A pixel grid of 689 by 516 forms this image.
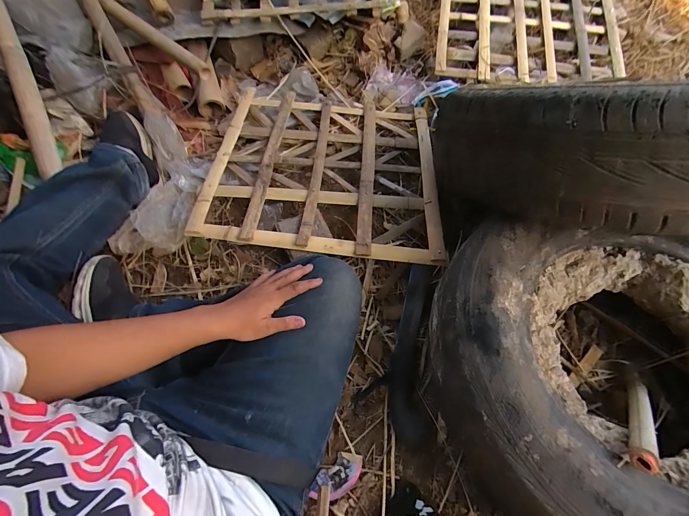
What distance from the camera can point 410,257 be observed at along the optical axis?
0.651 meters

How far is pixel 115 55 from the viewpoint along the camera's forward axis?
91.0 cm

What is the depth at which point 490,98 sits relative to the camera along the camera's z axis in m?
0.506

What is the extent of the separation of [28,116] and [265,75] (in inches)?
24.94

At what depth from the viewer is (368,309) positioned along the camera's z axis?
26.45 inches

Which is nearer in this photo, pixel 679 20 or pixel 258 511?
pixel 258 511

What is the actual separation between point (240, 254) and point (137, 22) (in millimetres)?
766

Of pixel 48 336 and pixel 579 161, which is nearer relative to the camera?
pixel 48 336

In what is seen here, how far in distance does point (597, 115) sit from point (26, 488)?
0.627 metres

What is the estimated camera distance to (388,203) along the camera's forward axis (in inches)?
28.72

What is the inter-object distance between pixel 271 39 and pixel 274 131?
54.1cm

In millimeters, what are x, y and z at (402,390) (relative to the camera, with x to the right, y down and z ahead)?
(102, 234, 584)

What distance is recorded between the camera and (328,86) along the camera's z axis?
1059 mm

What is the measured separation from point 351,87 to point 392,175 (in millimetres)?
443

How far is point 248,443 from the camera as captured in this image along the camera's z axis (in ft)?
1.363

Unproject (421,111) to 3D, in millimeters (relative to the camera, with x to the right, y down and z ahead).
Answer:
(225, -426, 971)

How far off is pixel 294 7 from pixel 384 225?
79.7 cm

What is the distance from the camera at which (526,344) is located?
438 millimetres

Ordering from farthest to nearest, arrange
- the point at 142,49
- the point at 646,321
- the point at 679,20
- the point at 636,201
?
the point at 679,20, the point at 142,49, the point at 646,321, the point at 636,201

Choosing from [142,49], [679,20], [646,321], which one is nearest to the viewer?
[646,321]

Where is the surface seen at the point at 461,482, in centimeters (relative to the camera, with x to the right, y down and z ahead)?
(18.5, 35.4, 52.3)

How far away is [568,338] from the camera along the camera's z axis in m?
0.630

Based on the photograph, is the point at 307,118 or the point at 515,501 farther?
the point at 307,118
